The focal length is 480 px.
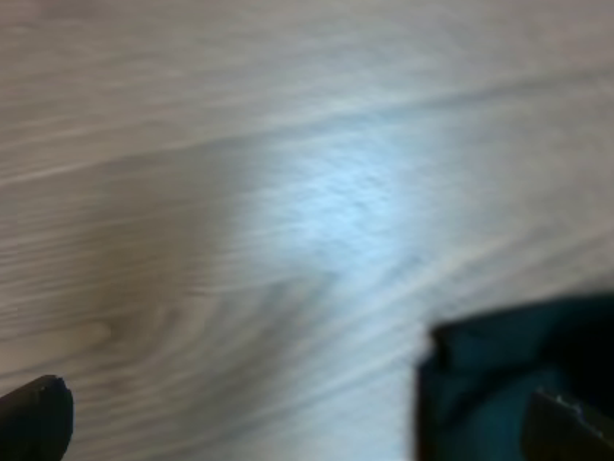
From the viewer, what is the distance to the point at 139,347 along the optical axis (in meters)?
0.268

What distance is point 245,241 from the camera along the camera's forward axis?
275mm

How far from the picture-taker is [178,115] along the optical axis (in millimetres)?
272

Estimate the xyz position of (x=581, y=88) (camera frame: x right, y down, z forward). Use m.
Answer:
(0.171, -0.089, 0.297)

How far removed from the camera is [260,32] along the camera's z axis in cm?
27.7

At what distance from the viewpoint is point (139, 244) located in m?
0.269

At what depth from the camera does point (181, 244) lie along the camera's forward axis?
0.889ft

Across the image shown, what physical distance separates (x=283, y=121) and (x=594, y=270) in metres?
0.213

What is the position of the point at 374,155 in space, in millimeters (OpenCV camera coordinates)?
(40, -45, 283)

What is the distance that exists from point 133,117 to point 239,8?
8.9cm

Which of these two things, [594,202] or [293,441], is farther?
[594,202]

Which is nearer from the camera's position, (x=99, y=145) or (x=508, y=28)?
(x=99, y=145)

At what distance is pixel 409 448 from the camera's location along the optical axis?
0.929 feet

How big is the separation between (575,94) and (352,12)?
14.8 cm

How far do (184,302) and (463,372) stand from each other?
6.49 inches

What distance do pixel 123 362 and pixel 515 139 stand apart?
0.268m

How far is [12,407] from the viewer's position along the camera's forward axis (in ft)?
0.249

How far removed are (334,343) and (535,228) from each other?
0.467 ft

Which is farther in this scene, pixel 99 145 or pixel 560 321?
pixel 560 321

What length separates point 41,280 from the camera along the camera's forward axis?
263 mm

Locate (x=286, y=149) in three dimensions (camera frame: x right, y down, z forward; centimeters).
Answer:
(-1.2, -4.7, 27.8)
